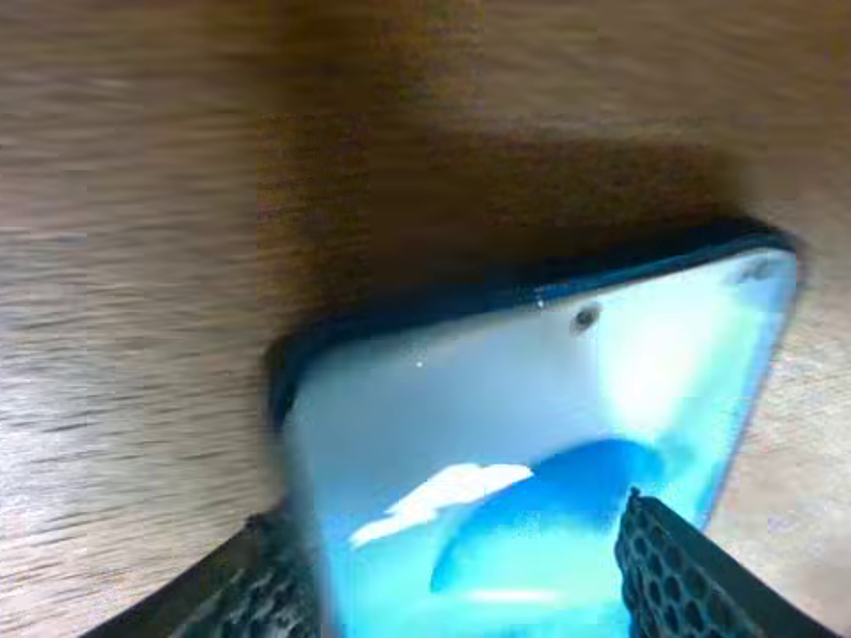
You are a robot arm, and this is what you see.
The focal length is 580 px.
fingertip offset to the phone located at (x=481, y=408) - 0.0 cm to the right, 2.4 cm up, 0.1 cm back
